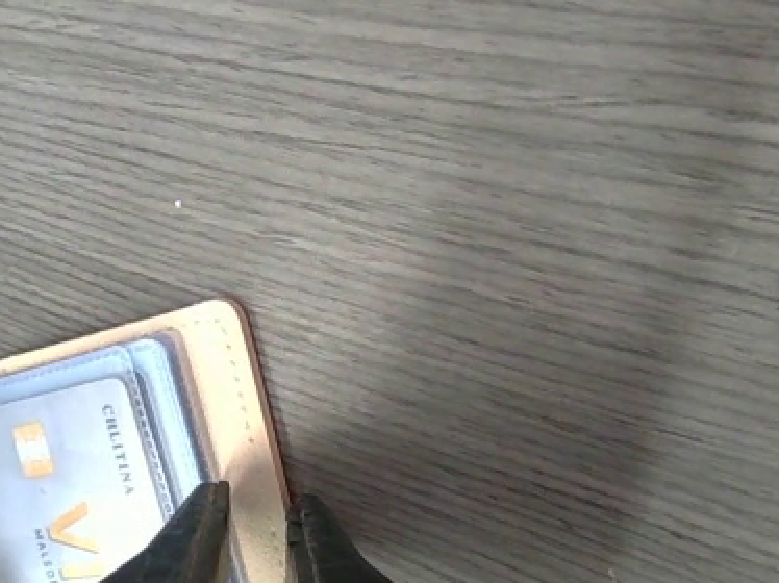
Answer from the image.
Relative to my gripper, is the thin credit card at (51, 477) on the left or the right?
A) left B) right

A

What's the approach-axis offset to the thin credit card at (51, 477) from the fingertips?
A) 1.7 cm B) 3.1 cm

A

